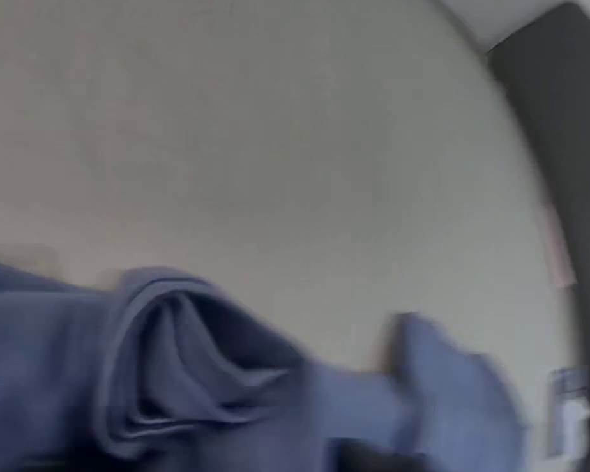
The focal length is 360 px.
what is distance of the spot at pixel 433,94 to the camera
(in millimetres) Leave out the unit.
426
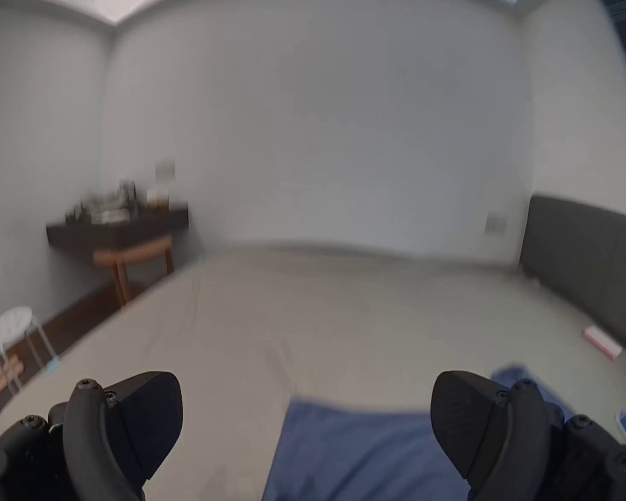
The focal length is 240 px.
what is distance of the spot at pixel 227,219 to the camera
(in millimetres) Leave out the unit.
1453
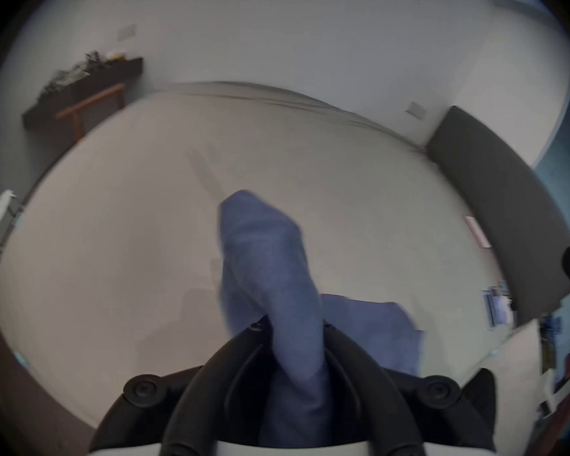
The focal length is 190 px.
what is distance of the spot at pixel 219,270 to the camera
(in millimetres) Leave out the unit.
268
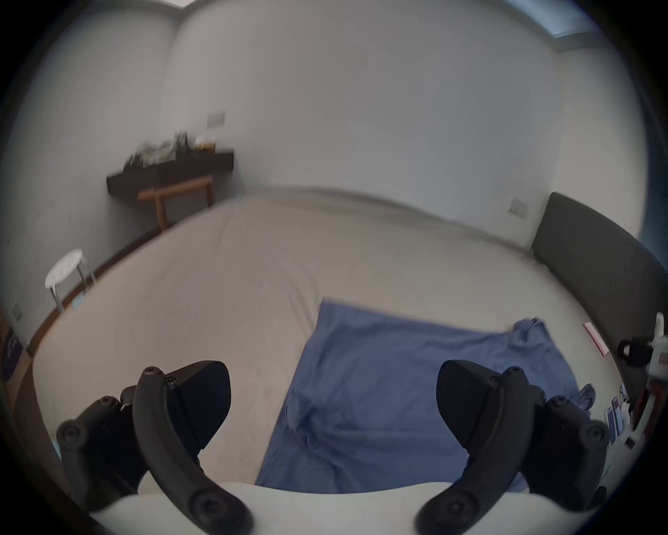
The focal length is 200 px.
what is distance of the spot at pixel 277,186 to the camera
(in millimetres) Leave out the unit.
1169
